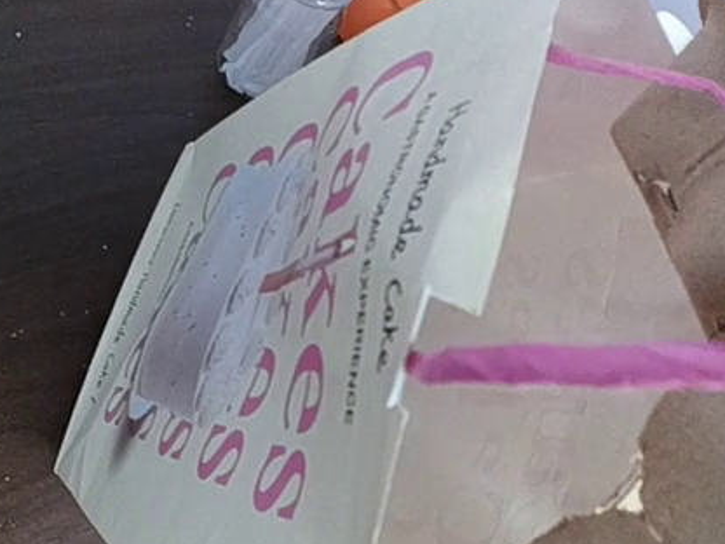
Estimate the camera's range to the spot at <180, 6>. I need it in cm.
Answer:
Depth: 45.1 centimeters.
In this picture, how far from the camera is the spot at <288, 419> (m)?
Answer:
The depth is 0.127 meters.
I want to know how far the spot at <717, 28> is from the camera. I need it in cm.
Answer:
Close to 11.2 centimeters.
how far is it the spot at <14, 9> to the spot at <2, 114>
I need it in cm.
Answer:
Close to 10.3 centimeters.
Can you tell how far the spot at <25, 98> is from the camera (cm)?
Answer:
36.2 centimeters.
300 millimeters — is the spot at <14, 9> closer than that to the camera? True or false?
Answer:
false
